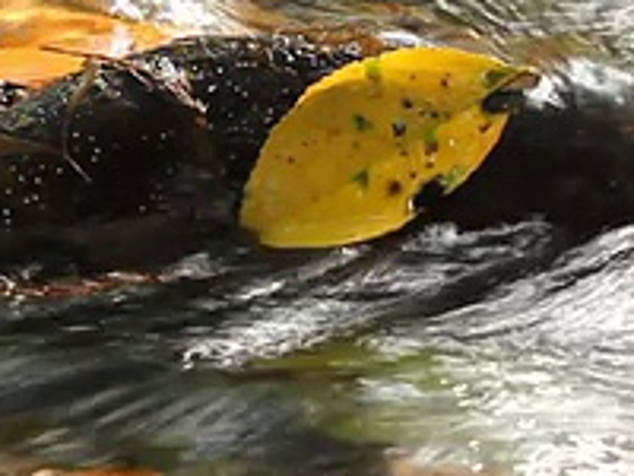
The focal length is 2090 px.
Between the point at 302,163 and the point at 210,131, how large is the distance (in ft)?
0.42

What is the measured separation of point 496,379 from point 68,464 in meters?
0.51

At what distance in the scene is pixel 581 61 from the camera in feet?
10.00

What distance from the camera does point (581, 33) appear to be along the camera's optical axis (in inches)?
126

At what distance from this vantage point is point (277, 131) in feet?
8.61

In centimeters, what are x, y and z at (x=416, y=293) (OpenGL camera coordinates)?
(12, -7, -259)

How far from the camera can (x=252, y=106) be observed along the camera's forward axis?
8.65 feet

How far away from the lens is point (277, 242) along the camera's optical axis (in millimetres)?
2638

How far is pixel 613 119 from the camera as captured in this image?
9.49ft

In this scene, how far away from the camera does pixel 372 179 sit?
264 cm

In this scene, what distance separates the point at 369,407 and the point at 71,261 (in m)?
0.50

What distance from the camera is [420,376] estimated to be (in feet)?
7.75

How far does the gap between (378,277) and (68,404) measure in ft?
1.62

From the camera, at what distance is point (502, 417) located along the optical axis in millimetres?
2265

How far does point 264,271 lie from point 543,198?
414 mm

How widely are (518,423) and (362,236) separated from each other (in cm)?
48

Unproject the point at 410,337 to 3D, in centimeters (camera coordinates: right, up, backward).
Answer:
(11, -12, -247)

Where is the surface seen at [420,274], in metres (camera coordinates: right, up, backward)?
(0.13, -0.05, -2.63)
